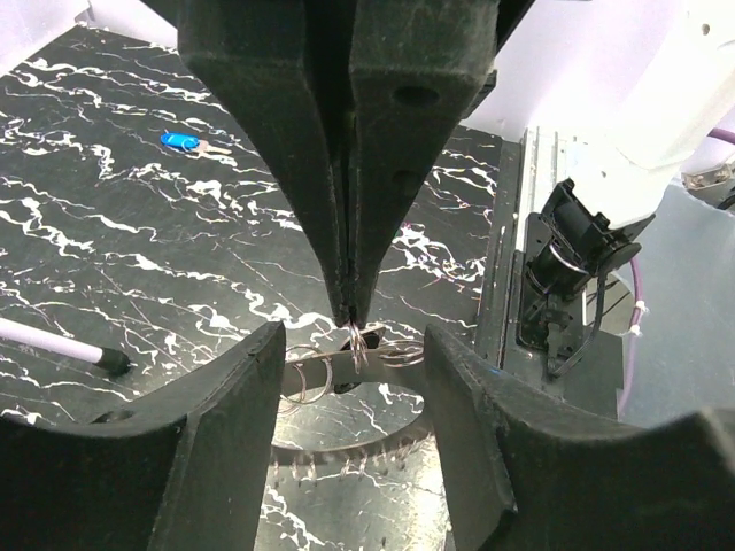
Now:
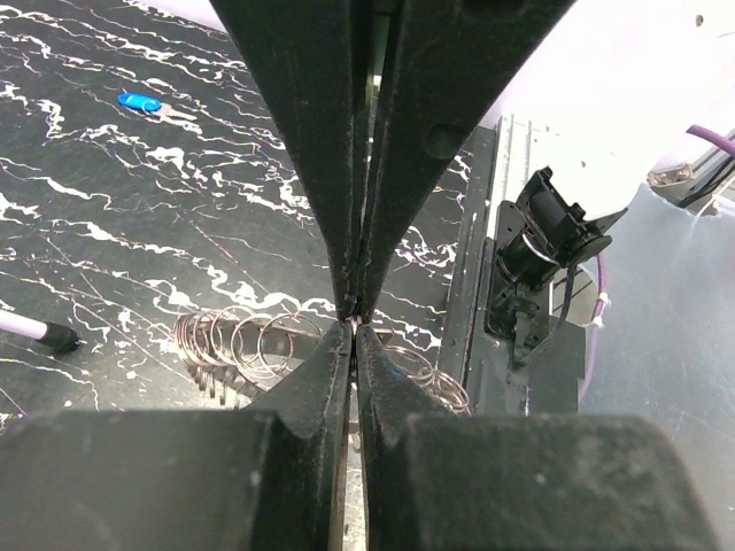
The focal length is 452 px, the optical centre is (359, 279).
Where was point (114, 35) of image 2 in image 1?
[156, 81]
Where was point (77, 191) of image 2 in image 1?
[126, 225]
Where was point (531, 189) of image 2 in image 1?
[554, 201]
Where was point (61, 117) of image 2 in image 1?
[111, 159]
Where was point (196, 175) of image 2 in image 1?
[233, 204]
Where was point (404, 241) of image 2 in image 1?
[432, 258]
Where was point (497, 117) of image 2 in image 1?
[522, 131]
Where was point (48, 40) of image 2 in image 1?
[99, 91]
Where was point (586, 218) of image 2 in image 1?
[611, 227]
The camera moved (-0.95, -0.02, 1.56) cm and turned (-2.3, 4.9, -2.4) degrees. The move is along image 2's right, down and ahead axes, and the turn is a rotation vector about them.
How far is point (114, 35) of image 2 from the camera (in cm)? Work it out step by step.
Match in image 1: (156, 81)
Lens distortion: small
Corrected for the turn = (156, 81) rotated by (2.3, -4.9, 2.4) degrees = (113, 40)
Disparity in y = 40 - 35 = 5 px, too small to triangulate
Depth ≈ 60.1 cm
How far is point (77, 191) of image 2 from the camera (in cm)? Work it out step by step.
Match in image 1: (126, 225)
Lens distortion: small
Corrected for the turn = (126, 225) rotated by (2.3, -4.9, 2.4) degrees = (76, 192)
Disparity in x = 76 - 77 = -1 px, too small to triangulate
Depth ≈ 46.0 cm
